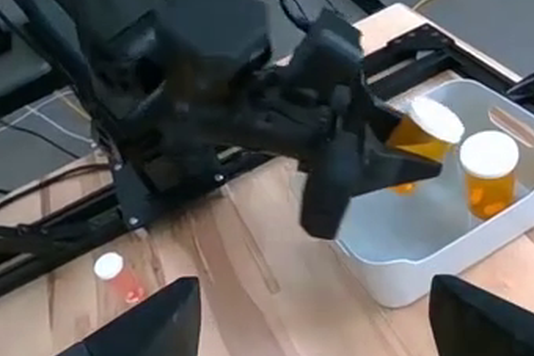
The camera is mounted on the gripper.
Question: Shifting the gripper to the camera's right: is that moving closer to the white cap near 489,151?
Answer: yes

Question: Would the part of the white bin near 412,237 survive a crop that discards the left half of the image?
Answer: yes

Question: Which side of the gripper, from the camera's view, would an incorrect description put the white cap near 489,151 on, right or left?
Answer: left

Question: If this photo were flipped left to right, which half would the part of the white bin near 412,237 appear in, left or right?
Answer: left

